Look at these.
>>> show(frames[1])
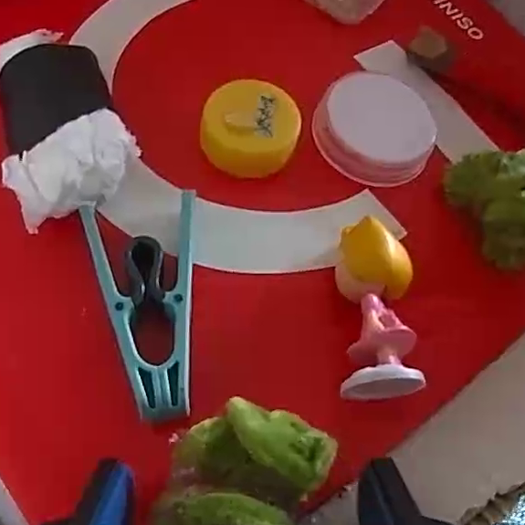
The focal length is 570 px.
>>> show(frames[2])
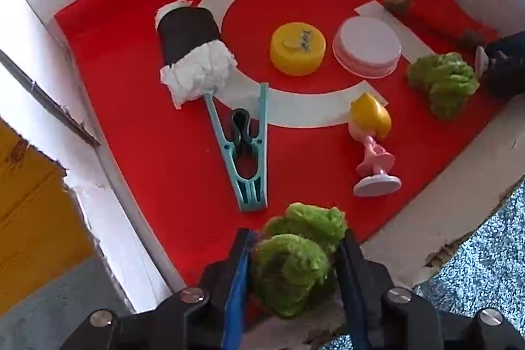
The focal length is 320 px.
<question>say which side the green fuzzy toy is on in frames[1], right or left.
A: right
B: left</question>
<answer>A: right</answer>
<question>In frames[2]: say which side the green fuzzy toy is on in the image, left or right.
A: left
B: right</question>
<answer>B: right</answer>
